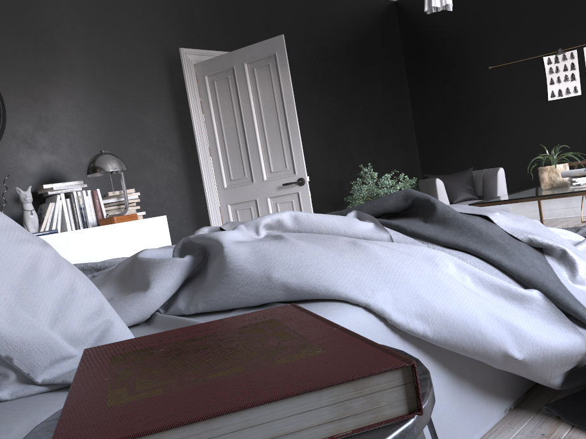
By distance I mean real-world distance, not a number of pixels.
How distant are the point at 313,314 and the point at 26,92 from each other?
473cm

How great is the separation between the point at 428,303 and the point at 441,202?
55cm

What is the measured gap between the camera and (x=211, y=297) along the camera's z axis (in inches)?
58.5

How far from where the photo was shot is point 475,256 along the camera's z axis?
1.81 metres

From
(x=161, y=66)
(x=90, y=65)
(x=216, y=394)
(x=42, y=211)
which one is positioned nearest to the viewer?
(x=216, y=394)

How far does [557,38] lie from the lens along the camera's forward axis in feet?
24.0

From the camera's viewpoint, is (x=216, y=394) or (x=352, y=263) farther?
(x=352, y=263)

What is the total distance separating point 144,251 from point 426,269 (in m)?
0.83

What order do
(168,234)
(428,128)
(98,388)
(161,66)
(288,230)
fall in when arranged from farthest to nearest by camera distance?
(428,128)
(161,66)
(168,234)
(288,230)
(98,388)

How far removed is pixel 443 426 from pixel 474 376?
0.75 feet

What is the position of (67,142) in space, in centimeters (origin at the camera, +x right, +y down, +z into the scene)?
(-193, -66, 492)

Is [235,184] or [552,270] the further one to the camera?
[235,184]

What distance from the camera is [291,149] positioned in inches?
219

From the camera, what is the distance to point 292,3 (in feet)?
23.4

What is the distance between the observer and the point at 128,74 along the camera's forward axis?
213 inches

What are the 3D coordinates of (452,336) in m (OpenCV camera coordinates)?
(0.43, 0.32, 1.54)

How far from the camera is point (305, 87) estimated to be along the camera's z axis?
7167mm

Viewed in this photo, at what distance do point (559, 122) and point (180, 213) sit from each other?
5.01 meters

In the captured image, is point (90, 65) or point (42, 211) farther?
point (90, 65)

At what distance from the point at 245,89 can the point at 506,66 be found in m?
4.02

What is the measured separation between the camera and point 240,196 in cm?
588

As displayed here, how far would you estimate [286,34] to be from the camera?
23.0 ft

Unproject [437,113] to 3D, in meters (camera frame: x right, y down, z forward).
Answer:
(2.15, -1.57, 8.58)
